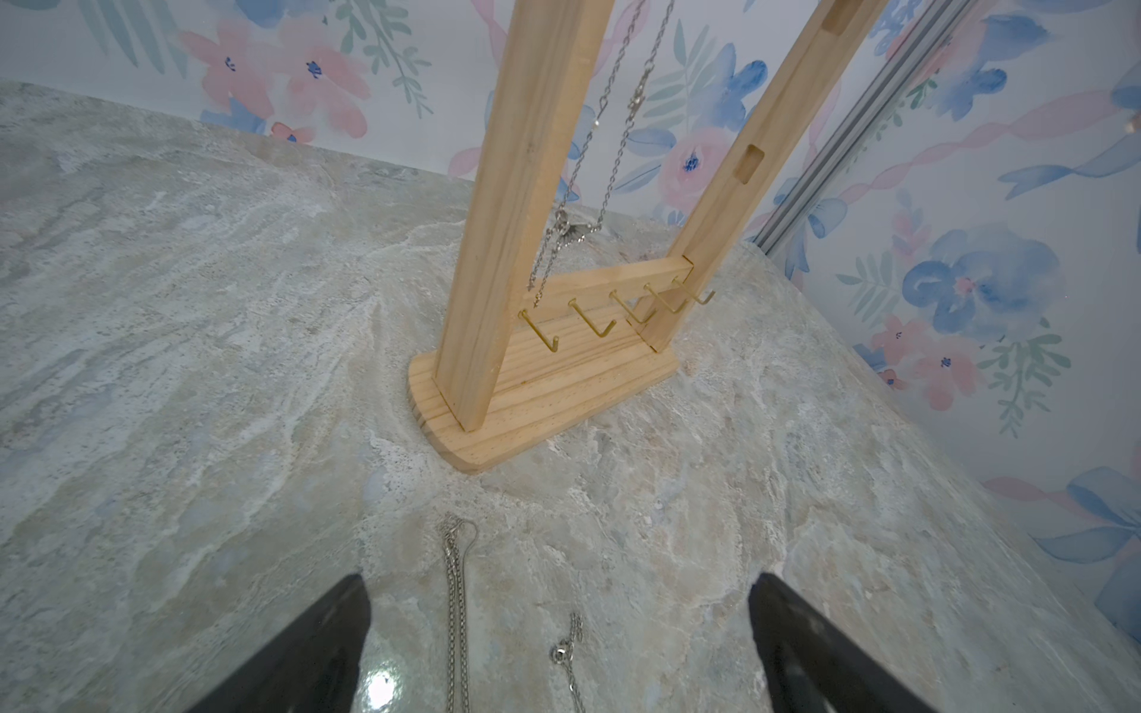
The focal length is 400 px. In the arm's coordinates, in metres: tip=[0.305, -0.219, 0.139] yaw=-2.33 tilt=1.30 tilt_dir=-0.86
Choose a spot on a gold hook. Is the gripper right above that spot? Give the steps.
Gold hook: pixel (572, 303)
Spot straight below the gripper: (458, 692)
Error right in the image ≈ 0.022 m
Error up in the image ≈ 0.174 m
Image right, in the arm's axes = (cos(yaw), sin(yaw)) = (cos(-2.33), sin(-2.33)) = (-0.688, -0.725)
Image up, in the arm's axes = (-sin(yaw), cos(yaw)) = (0.725, -0.688)
Move = error right × image right + error up × image up = 0.022 × (-0.688, -0.725) + 0.174 × (0.725, -0.688) = (0.111, -0.136) m
New position = tip + move = (0.305, -0.219) + (0.111, -0.136) = (0.416, -0.355) m
Length of the move = √(0.111² + (-0.136)²) = 0.176 m
Lined up (within 0.02 m)? 0.176 ≥ 0.02, so no
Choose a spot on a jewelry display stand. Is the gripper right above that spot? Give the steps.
Jewelry display stand: pixel (525, 369)
Spot straight below the gripper: (458, 692)
Error right in the image ≈ 0.013 m
Error up in the image ≈ 0.181 m
Image right, in the arm's axes = (cos(yaw), sin(yaw)) = (cos(-2.33), sin(-2.33)) = (-0.688, -0.725)
Image up, in the arm's axes = (-sin(yaw), cos(yaw)) = (0.725, -0.688)
Move = error right × image right + error up × image up = 0.013 × (-0.688, -0.725) + 0.181 × (0.725, -0.688) = (0.122, -0.134) m
New position = tip + move = (0.305, -0.219) + (0.122, -0.134) = (0.427, -0.353) m
Length of the move = √(0.122² + (-0.134)²) = 0.181 m
Lined up (within 0.02 m)? 0.181 ≥ 0.02, so no
